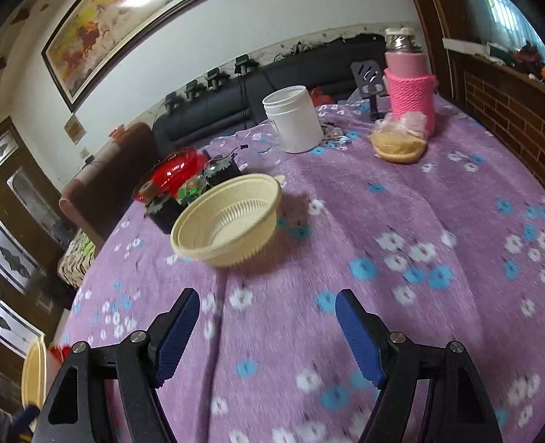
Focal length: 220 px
Estimate how far the spot at (397, 166) lies from the spot at (239, 108) in the physical scene. The 3D distance between the spot at (239, 108) and the spot at (397, 166) comes to 1210 millimetres.
How far back from the lens is the spot at (285, 231)? The z-distance from the camera to the spot at (285, 231) is 263 millimetres.
Find the real distance, not the image one, between the spot at (300, 403) and the spot at (333, 56). Between the spot at (300, 403) and the spot at (333, 56), the distance is 1471 millimetres.
What's the 3D distance the spot at (391, 175) to the spot at (271, 233)? The spot at (271, 233) lies at a distance from the spot at (391, 175) of about 179 millimetres.
What's the z-distance of the spot at (333, 56) from the camera? The estimated depth of the spot at (333, 56) from the camera is 1023 millimetres.
How far from the camera would you say the spot at (239, 108) is? The spot at (239, 108) lies at roughly 1245 millimetres from the camera.
is the spot at (300, 403) nearer to camera compared to the spot at (391, 175) yes
